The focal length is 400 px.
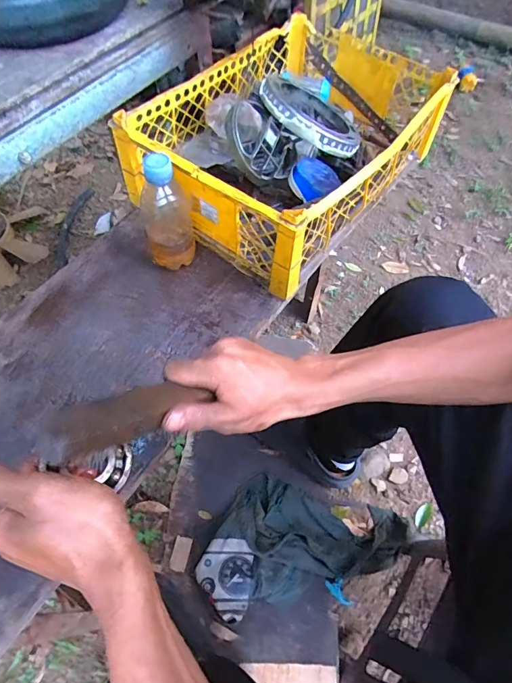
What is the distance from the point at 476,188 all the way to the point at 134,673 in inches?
53.97

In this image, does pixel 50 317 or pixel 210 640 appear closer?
pixel 50 317

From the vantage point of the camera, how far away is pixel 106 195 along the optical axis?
1.204 m

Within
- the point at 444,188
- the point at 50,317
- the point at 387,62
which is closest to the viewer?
the point at 50,317

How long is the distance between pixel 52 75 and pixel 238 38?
793mm

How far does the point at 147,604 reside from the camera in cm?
23.8

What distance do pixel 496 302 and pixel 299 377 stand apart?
2.956ft

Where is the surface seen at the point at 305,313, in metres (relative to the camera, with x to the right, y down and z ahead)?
(0.126, -0.072, 1.022)

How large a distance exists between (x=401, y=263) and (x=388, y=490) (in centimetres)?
60.8

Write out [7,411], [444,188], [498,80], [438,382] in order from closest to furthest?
[438,382] → [7,411] → [444,188] → [498,80]

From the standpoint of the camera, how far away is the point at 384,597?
28.48 inches

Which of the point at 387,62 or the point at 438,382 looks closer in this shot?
the point at 438,382

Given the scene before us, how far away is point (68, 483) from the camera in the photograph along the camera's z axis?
0.248 metres

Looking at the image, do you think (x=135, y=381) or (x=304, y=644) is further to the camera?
(x=304, y=644)

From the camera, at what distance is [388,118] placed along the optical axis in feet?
2.373

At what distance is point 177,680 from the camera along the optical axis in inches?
9.01

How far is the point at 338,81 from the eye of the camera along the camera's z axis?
69.4 centimetres

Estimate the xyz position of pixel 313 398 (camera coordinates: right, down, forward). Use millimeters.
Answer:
(49, 49, 342)

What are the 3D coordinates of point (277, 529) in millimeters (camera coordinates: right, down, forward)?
(40, 358, 763)

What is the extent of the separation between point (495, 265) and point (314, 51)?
719 millimetres

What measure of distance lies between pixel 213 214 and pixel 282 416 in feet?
1.036

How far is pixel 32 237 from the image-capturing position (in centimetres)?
111.3

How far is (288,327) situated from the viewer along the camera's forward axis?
1.001 metres
